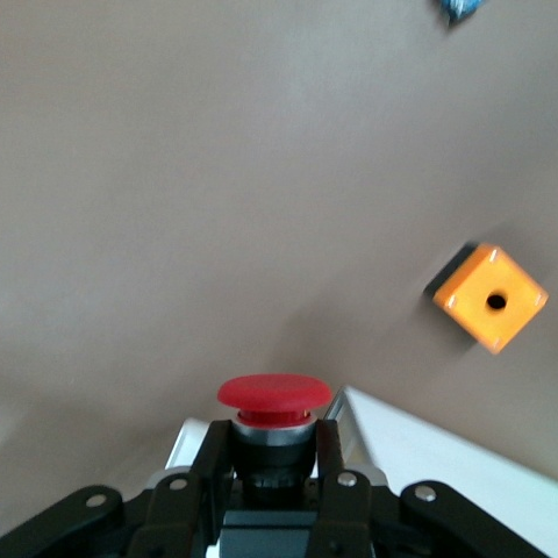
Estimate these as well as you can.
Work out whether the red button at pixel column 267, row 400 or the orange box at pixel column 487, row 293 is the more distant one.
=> the orange box
